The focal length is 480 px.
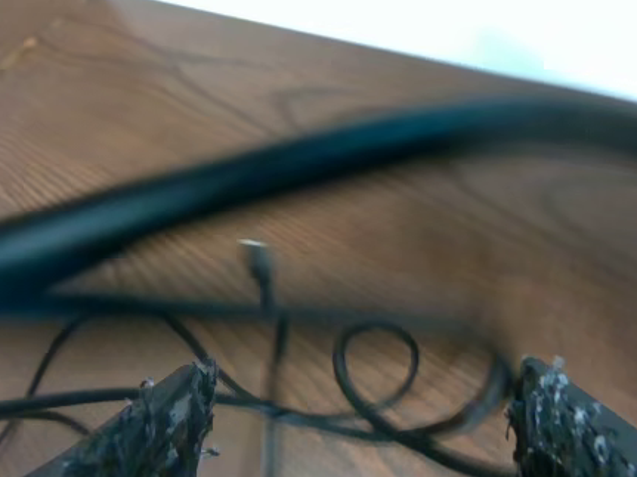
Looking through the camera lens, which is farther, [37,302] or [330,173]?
[37,302]

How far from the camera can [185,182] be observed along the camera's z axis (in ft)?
1.653

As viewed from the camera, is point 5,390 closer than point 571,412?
No

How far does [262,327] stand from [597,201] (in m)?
0.274

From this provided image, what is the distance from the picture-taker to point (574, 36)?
1.178 ft

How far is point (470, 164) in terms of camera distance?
1.300 ft

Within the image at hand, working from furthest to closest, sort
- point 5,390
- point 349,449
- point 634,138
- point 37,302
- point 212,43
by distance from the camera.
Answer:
1. point 212,43
2. point 37,302
3. point 5,390
4. point 634,138
5. point 349,449

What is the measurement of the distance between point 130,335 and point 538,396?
0.409m

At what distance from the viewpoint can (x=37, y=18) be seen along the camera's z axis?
786 mm

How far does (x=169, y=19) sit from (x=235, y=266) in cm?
44.6

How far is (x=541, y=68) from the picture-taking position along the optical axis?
403mm

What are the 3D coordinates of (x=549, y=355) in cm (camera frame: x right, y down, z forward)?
(15.0, 7.6, 30.3)

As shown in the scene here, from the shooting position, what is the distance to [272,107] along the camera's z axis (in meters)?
0.518

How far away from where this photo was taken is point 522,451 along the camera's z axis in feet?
0.252

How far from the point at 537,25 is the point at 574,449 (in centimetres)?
39.6

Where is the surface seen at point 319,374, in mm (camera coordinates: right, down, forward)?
(2, 99, 351)

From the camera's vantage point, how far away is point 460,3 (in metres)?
0.401

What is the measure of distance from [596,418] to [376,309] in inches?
11.63

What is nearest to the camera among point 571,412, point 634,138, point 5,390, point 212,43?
point 571,412

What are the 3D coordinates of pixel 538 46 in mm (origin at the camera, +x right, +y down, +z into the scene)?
(184, -160, 387)

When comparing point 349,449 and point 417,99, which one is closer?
point 349,449

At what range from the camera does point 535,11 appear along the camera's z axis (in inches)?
14.23
